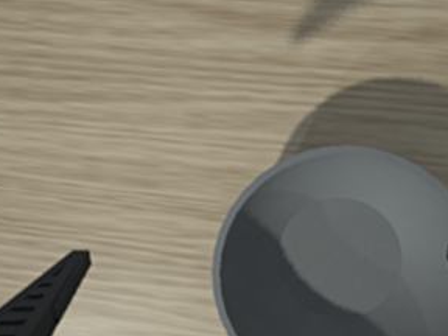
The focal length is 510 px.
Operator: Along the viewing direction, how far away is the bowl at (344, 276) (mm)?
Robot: Close to 219 mm.
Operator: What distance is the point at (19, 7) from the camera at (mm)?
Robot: About 237 mm from the camera.
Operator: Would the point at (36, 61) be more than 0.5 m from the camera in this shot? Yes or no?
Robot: no
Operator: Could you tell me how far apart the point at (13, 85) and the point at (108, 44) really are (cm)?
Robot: ~4.9 cm
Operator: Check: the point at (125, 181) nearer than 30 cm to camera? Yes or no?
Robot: yes
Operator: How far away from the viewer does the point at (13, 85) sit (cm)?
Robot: 24.1 cm or so.
